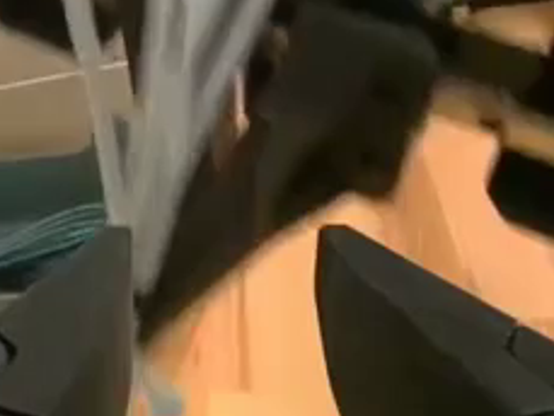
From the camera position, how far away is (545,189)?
0.192 metres

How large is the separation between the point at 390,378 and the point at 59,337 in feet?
0.111

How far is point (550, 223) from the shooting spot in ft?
0.645

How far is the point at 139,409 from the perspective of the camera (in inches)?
15.25

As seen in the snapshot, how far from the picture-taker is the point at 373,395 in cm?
8.9

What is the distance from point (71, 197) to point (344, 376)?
1.300 feet

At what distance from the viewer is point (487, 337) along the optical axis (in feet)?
0.251

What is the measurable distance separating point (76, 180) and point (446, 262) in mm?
216

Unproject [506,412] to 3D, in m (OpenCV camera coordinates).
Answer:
(0.017, 0.015, 0.064)

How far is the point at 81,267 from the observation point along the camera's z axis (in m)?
0.089

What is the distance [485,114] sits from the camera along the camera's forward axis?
0.618 ft

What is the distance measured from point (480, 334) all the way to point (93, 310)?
0.122 ft

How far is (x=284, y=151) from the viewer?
0.174m

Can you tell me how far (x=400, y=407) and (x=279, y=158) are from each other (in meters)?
0.097

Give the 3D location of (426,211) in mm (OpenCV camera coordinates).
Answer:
(84, 1, 471)

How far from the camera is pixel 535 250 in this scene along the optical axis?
0.441 m

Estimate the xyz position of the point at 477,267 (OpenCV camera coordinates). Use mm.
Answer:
(103, 30, 436)
